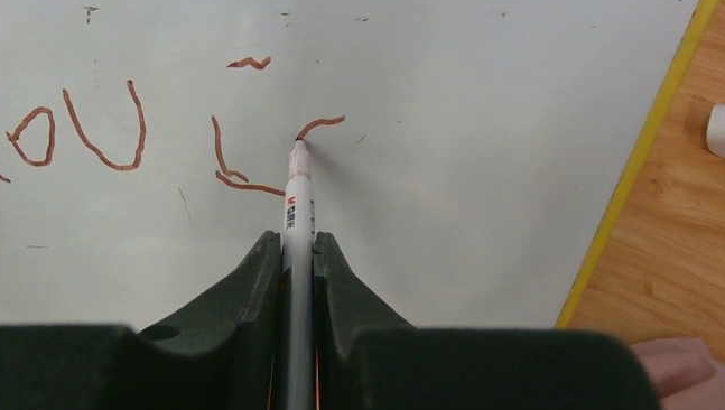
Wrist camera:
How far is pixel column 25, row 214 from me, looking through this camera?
8.7 inches

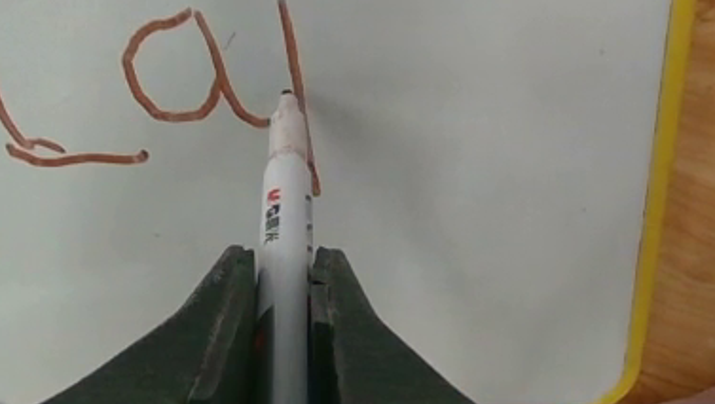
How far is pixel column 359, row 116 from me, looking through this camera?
8.1 inches

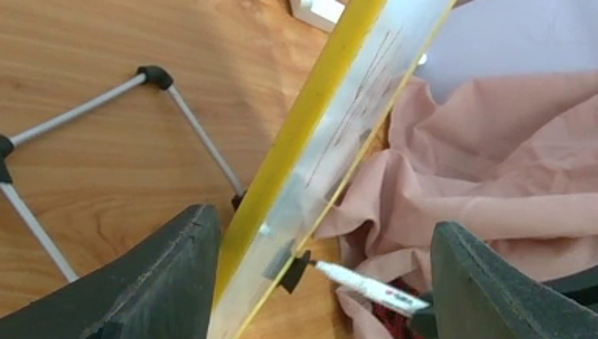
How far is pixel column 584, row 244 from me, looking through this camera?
19.3 inches

